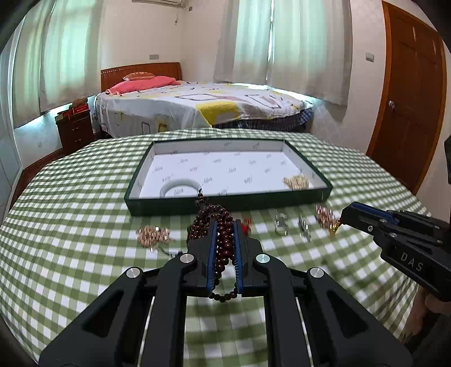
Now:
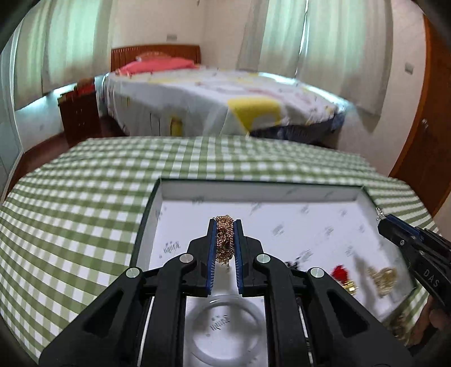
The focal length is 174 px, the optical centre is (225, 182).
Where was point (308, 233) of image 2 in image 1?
[237, 162]
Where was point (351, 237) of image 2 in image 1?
[272, 166]
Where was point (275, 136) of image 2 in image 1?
[236, 128]
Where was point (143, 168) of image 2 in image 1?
[143, 145]
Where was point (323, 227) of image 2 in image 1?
[249, 160]
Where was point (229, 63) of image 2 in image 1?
[207, 77]
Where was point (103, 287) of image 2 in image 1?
[120, 188]
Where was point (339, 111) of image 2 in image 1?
[306, 107]
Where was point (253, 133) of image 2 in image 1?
[217, 126]
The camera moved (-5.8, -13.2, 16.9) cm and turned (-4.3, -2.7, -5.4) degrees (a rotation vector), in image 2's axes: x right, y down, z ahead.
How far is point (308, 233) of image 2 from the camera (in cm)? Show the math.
Match in image 1: (237, 162)
Lens distortion: too large to triangulate
Estimated depth ~ 20.0 cm
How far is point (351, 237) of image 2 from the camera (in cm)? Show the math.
Match in image 1: (272, 166)
Lens distortion: too large to triangulate
Estimated depth ~ 19.4 cm
